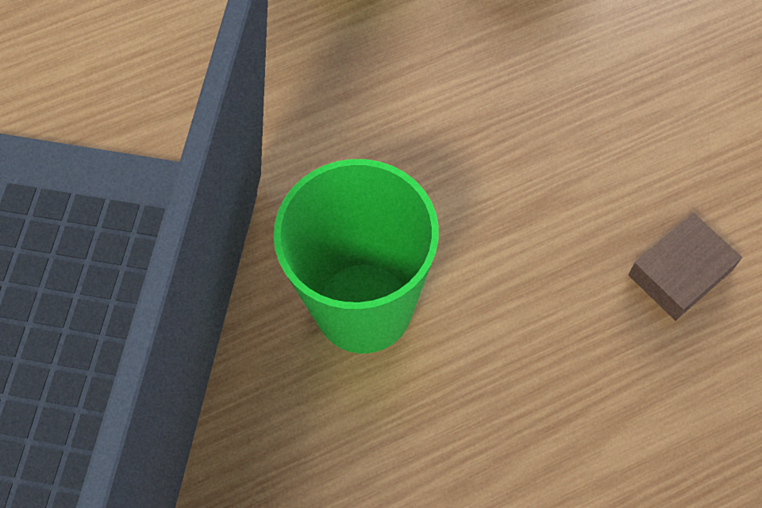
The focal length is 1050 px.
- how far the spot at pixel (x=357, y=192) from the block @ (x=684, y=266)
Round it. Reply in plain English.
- Measured in 3D, the distance from the spot at pixel (x=357, y=192) to the block @ (x=684, y=266) is 17 centimeters.
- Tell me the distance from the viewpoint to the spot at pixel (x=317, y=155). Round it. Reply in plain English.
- From the lens, the spot at pixel (x=317, y=155) is about 57 centimeters away.
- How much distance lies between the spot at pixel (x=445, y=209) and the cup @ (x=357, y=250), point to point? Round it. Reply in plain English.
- The Euclidean distance from the spot at pixel (x=445, y=209) to the cup @ (x=357, y=250) measures 6 centimeters.
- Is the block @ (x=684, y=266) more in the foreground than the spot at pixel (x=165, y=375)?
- No.
